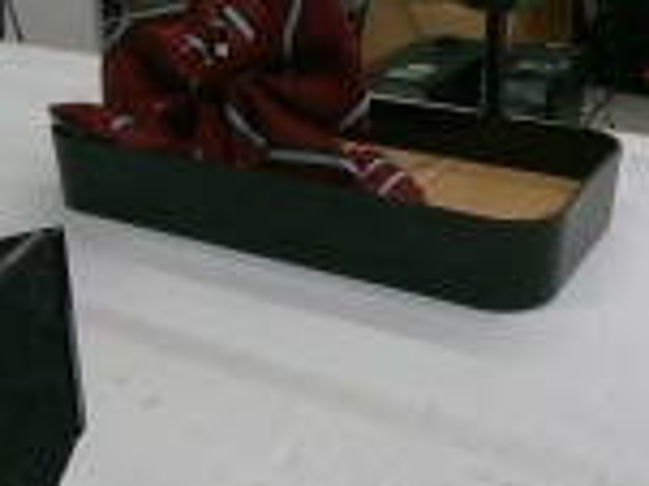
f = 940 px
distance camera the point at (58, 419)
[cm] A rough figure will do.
10 cm.
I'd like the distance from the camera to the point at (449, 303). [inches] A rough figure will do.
11 in.
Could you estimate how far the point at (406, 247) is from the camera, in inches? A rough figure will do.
11 in.
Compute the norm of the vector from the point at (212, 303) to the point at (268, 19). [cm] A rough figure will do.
10 cm.
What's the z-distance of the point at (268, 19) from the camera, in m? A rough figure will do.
0.33 m.
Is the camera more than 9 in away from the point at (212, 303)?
Yes.
